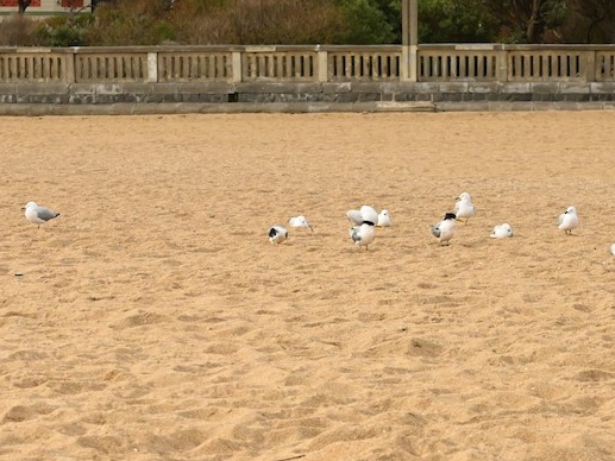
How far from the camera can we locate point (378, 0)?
50.7m

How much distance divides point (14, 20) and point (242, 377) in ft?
154

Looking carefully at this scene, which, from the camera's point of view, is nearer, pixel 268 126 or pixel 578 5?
pixel 268 126

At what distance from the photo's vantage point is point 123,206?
54.8 ft

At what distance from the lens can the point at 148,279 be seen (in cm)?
1181

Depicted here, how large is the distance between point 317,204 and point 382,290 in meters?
5.41

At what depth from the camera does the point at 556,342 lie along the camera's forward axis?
9.34m

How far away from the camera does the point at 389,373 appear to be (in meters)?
8.65

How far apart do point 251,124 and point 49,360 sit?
2131 cm

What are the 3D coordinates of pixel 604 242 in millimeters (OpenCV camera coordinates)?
(2449, 103, 13549)

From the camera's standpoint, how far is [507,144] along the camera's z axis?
25.1 m

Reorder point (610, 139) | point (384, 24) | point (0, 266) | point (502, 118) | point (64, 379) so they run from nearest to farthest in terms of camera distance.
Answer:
point (64, 379) → point (0, 266) → point (610, 139) → point (502, 118) → point (384, 24)

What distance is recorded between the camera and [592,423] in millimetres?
7583

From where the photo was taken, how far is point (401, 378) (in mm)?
8526

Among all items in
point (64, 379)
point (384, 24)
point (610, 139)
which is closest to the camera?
point (64, 379)

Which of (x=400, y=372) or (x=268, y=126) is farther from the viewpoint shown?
(x=268, y=126)

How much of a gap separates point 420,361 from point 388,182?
34.0ft

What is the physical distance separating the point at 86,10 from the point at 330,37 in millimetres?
24414

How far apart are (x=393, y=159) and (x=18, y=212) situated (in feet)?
25.0

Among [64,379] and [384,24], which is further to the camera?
[384,24]

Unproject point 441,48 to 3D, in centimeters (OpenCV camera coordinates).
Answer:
(278, -378, 3418)

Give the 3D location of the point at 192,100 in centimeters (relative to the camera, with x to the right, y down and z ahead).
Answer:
(-234, -264, 3370)

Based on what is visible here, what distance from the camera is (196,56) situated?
112 ft
